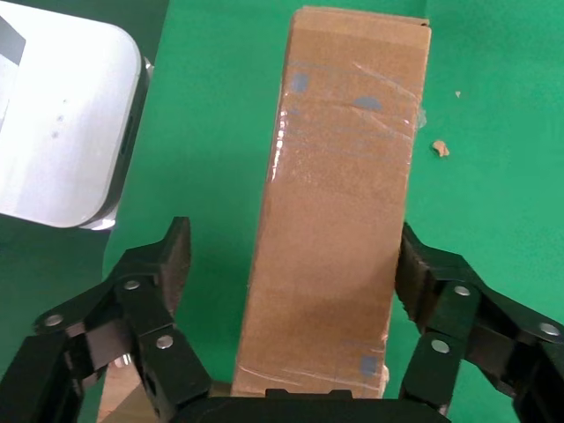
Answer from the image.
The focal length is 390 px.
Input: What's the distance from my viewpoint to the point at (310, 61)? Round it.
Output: about 14 cm
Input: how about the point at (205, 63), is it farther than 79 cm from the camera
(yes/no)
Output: no
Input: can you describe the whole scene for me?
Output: a black two-fingered gripper reaches in from the bottom of the view, with a long, taped brown box between its fingers. the surface underneath is green, with a small tan scrap lying to the right of the box. at the upper left there's a silver-white object with rounded corners, and a bit of something tan shows at the bottom left behind the gripper.
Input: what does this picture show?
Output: a long brown cardboard box covered in clear tape sits between the black fingers of a gripper, over a green surface.
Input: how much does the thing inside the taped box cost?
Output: can't tell from the photo, since the box is closed and no price is visible.
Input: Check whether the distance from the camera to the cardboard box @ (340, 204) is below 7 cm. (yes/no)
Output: no
